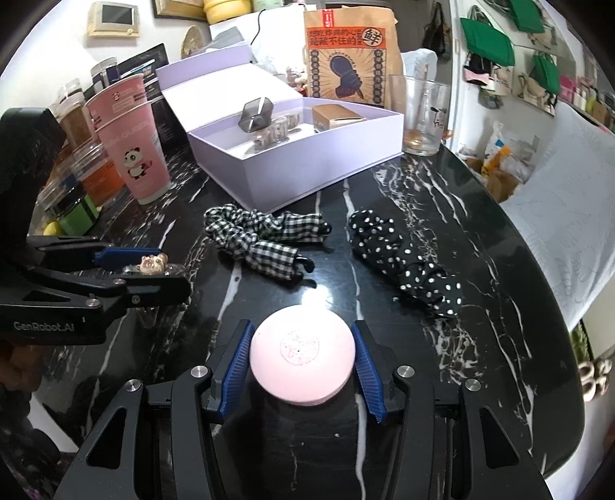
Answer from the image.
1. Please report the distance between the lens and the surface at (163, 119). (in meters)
0.387 metres.
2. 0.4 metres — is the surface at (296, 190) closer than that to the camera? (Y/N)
Y.
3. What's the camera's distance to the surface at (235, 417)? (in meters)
0.102 metres.
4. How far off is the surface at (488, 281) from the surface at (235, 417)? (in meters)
0.189 metres.
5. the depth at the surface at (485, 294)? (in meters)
0.130 metres.
